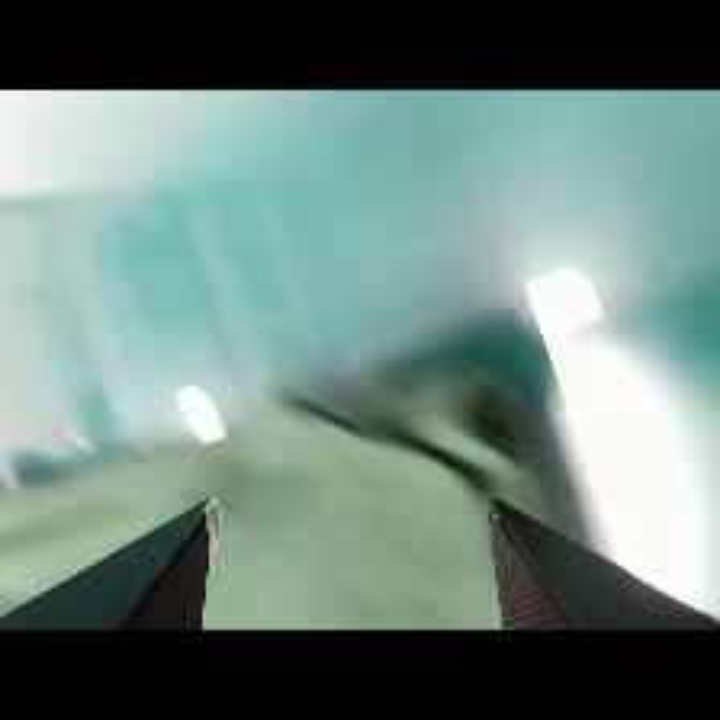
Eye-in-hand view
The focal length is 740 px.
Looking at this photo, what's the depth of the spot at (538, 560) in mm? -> 157 millimetres
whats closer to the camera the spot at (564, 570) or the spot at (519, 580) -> the spot at (564, 570)
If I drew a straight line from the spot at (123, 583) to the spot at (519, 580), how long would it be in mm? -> 89 millimetres
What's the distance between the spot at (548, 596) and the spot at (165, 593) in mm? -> 81 millimetres
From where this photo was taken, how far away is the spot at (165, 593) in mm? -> 159 millimetres
